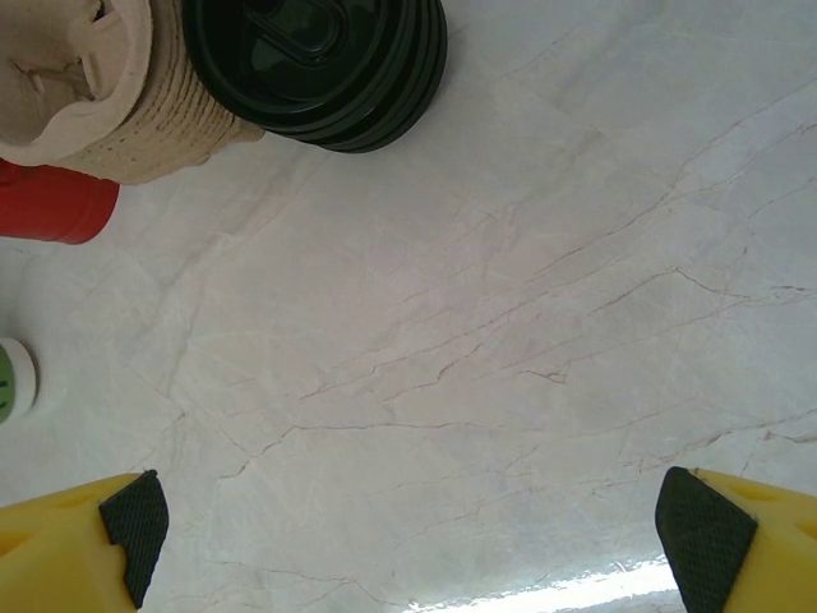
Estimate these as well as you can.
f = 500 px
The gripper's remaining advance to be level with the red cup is 23.2 centimetres.
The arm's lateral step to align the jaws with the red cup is 21.2 centimetres left.
